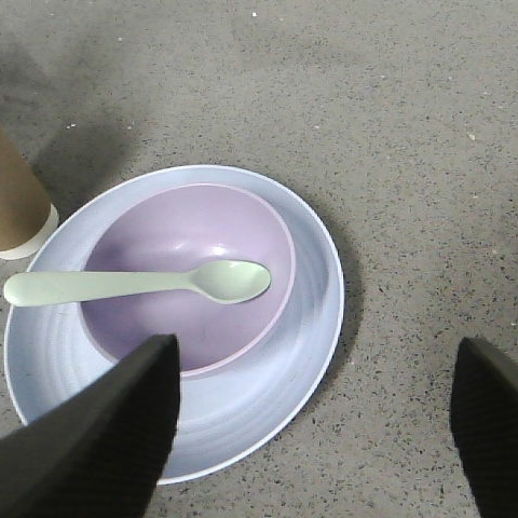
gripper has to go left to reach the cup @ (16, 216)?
Yep
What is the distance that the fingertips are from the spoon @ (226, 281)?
About 25 centimetres
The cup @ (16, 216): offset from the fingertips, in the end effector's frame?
22 centimetres to the left, 5 centimetres down and 28 centimetres forward
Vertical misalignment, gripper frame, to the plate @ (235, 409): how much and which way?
15 centimetres down
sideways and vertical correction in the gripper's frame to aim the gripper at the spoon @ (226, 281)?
6 centimetres to the left and 8 centimetres down
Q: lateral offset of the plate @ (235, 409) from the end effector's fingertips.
5 centimetres to the left
